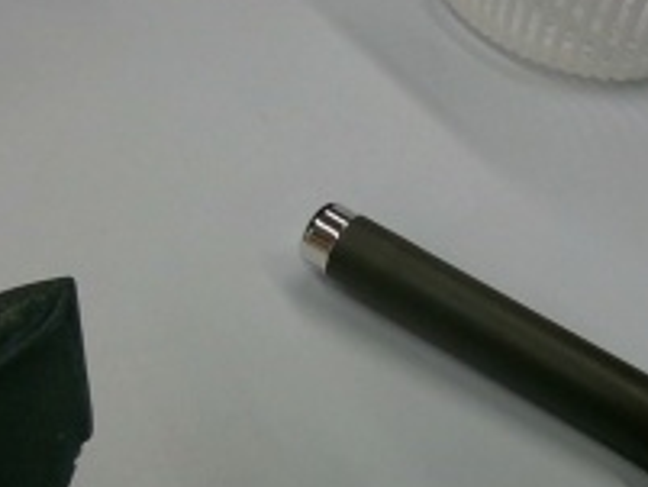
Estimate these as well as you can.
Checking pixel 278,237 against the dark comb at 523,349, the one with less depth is the dark comb at 523,349.
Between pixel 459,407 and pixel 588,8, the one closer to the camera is pixel 459,407.
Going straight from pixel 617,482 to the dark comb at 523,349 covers 3.7 cm.
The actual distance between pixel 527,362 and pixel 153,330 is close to 9.6 cm.
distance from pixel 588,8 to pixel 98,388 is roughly 19.2 cm
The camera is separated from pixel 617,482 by 15.8 cm.
